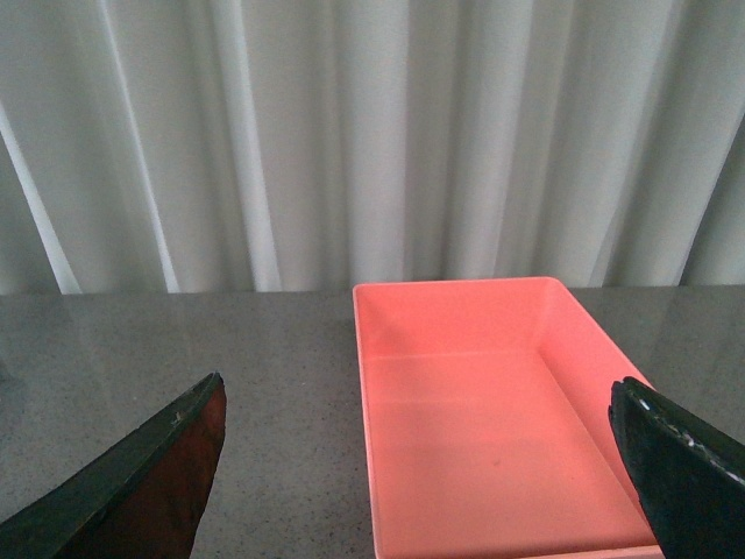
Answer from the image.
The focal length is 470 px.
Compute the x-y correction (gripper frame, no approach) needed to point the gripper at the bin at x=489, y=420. Right: 11.5 cm, down: 30.2 cm.
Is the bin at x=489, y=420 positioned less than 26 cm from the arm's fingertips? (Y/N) N.
